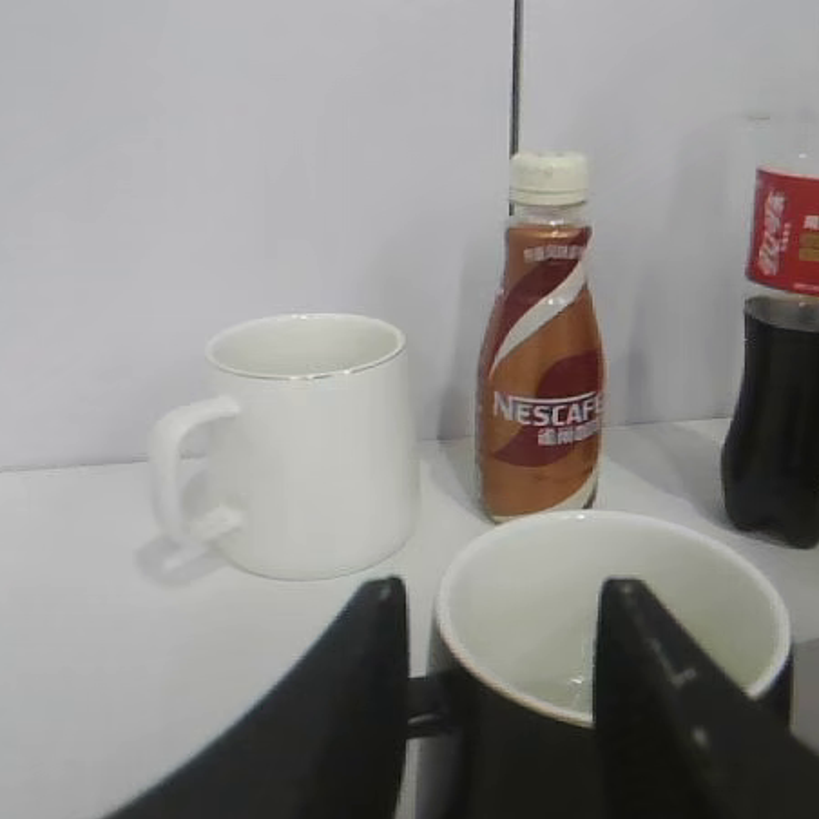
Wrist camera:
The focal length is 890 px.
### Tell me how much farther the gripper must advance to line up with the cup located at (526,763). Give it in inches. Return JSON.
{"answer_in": 1.5}

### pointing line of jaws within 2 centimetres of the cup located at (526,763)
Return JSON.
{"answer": false}

